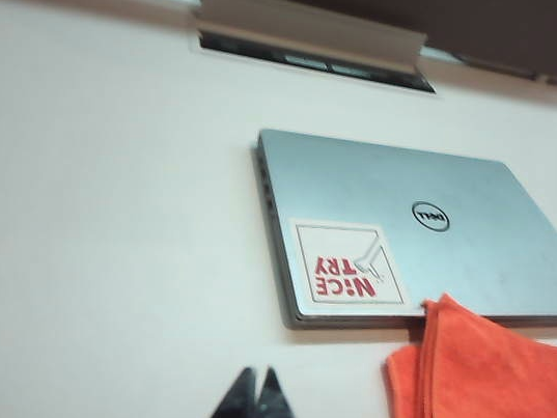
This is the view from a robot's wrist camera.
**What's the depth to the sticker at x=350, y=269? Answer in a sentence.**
Its depth is about 15.1in.

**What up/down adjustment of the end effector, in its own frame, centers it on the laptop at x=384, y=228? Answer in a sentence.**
You'd move 6.2in down.

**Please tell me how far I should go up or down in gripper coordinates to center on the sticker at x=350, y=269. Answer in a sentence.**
Go 6.2in down.

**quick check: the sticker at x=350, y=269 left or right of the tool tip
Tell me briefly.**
The sticker at x=350, y=269? right.

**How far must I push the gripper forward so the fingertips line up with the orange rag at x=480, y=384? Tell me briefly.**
Something like 6.8in.

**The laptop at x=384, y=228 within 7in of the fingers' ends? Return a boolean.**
false

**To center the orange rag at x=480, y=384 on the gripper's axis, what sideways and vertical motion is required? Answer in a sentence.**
It's 5.4in to the right and 8.2in down.

